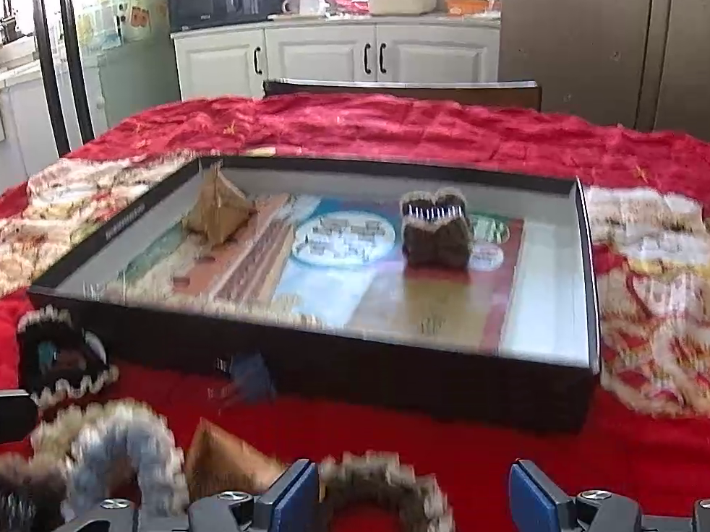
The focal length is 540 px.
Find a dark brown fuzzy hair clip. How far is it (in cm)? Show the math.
Position in the image: (436, 236)
Edges: (402, 230), (472, 230)
Apparent span = 472 - 402 = 70 px
Actual span ≈ 4.3 cm
Depth = focal length * actual span / apparent span = 540 * 4.3 / 70 = 33.2 cm
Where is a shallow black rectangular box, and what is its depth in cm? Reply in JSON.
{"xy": [348, 362], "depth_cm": 23.3}
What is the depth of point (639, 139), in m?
0.572
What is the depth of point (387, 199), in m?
0.406
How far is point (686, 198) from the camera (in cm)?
44.2
